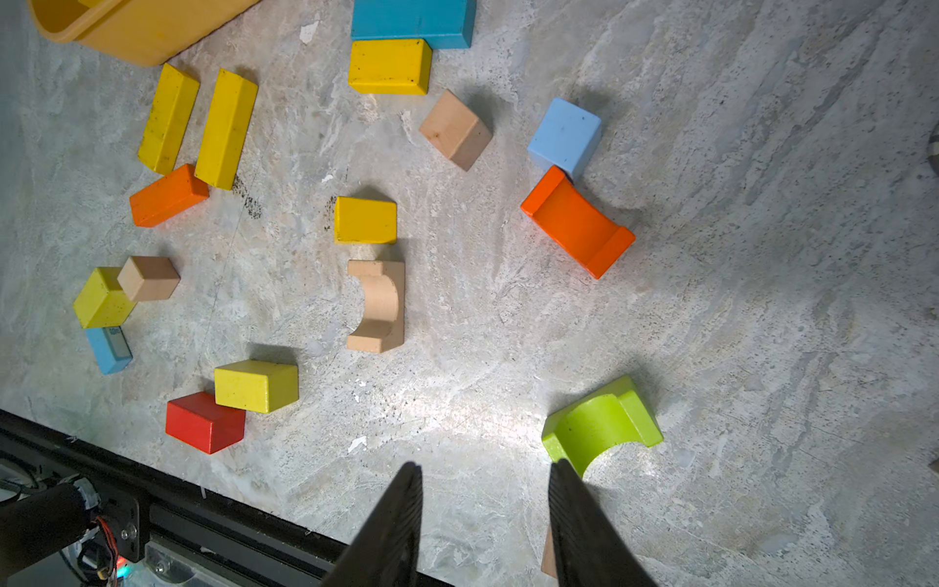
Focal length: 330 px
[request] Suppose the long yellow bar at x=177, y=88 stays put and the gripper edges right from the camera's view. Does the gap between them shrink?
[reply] no
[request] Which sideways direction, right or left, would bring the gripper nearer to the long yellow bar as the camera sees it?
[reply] left
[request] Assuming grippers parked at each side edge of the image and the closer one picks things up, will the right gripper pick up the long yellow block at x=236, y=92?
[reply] no
